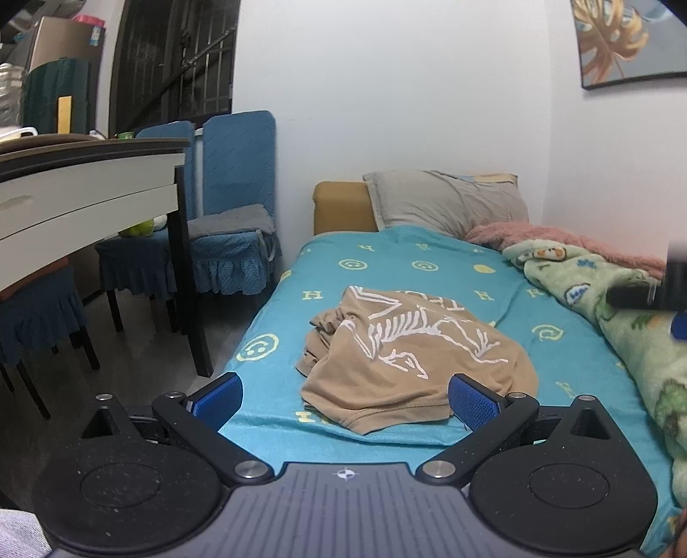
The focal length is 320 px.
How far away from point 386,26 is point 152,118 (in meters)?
1.328

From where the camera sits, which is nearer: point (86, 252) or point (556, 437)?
point (556, 437)

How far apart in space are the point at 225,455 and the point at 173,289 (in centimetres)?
124.7

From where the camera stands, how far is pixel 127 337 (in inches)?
46.66

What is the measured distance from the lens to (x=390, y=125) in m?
1.270

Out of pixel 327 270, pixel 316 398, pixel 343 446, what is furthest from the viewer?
pixel 327 270

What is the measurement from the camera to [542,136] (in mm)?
1215

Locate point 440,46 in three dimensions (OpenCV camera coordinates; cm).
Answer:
(43.2, -117.2, 109.1)

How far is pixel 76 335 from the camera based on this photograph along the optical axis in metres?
0.997

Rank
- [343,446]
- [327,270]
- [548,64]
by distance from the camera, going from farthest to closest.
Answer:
[548,64] → [327,270] → [343,446]

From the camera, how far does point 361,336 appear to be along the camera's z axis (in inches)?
15.76

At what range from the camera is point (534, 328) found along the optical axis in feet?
2.016

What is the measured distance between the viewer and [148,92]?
128.1 centimetres

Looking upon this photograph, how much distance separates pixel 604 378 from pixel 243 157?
4.997 ft

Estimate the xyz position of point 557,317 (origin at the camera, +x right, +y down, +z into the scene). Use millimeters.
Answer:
(503, 44, 644)

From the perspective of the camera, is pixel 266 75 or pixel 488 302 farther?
pixel 266 75

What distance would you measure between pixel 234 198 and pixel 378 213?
0.683 m

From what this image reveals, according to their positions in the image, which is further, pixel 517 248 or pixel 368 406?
pixel 517 248

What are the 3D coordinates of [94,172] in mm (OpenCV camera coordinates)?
(-475, -239, 425)

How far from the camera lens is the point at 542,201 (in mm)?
1345

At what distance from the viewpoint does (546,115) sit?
1.164m

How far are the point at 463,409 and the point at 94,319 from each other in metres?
1.800

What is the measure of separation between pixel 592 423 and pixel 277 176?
4.972ft
